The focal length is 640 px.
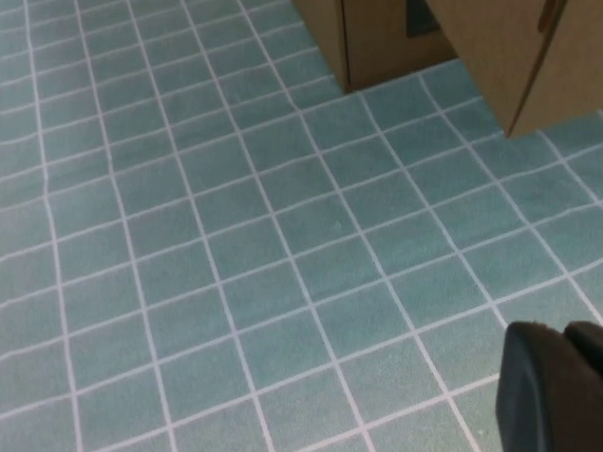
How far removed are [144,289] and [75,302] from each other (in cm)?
4.3

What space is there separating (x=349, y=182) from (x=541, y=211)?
0.124 meters

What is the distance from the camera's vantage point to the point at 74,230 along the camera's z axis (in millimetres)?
438

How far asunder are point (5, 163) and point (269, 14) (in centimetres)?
25.3

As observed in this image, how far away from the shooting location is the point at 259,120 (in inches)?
19.09

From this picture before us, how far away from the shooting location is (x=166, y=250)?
0.417 metres

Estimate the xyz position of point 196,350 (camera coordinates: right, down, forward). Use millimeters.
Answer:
(-60, 72, 368)

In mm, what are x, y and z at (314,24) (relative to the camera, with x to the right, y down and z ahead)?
(10, -161, 517)

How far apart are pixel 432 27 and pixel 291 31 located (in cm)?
13.2

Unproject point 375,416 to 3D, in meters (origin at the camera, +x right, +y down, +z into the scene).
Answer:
(0.038, 0.099, 0.331)

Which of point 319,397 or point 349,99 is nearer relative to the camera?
point 319,397

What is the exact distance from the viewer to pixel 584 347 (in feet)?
0.339

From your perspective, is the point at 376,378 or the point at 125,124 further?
the point at 125,124

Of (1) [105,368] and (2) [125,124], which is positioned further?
(2) [125,124]

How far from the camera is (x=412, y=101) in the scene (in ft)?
1.559

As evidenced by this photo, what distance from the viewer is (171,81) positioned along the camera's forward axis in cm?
52.6

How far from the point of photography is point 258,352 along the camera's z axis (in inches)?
14.27

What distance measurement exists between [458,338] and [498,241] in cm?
7.3

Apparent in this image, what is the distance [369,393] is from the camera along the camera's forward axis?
33.9 centimetres

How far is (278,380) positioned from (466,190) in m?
0.175

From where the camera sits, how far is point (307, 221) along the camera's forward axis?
0.418 metres
